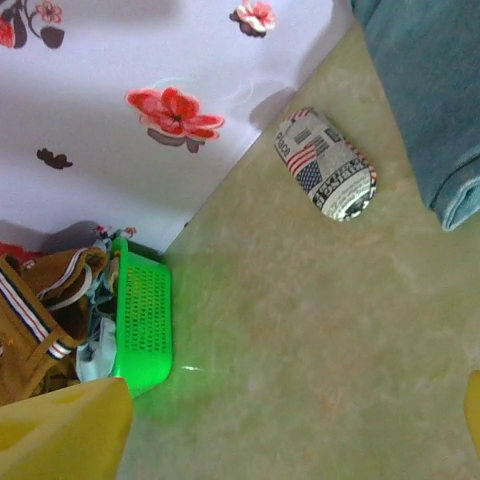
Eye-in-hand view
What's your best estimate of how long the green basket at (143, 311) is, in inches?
Roughly 8.2 in at its longest.
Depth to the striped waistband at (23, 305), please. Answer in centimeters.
I'd estimate 46.6 cm.
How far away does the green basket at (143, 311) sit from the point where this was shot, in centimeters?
Roughly 59.1 cm from the viewpoint.
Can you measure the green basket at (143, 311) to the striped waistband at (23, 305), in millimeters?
Around 162 mm.
